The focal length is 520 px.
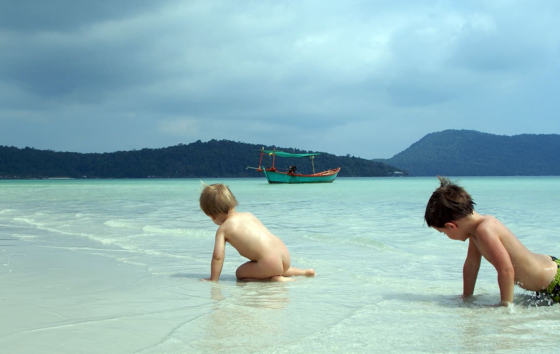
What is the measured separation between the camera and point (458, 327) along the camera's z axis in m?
3.17

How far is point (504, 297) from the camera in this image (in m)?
3.63

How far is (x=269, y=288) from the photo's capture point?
14.9ft

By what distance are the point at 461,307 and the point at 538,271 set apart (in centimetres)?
61

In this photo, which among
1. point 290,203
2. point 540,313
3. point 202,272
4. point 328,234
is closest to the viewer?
point 540,313

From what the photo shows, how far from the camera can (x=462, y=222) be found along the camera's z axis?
3.69 meters

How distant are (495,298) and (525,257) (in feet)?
1.70

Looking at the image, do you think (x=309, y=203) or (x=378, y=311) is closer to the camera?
(x=378, y=311)

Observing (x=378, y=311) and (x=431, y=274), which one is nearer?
(x=378, y=311)

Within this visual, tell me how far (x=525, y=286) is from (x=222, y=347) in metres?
2.43

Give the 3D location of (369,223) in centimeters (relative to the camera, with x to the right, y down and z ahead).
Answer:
(195, 101, 1131)

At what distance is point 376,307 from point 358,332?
0.77m

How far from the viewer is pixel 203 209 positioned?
490 centimetres

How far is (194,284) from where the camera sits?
468 centimetres

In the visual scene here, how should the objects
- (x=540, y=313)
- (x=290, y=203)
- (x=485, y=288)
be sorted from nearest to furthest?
(x=540, y=313) → (x=485, y=288) → (x=290, y=203)

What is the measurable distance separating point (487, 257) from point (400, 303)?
27.9 inches

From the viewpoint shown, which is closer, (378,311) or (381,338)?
(381,338)

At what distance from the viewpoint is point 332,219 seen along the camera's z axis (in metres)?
12.2

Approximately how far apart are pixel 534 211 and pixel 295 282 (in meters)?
12.4

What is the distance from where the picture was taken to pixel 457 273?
5488mm

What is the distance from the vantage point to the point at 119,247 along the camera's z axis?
7.23m

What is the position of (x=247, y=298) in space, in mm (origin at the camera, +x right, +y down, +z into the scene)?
(-253, 959, 4047)

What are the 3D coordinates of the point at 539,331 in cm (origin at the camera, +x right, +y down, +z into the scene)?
(153, 91, 306)
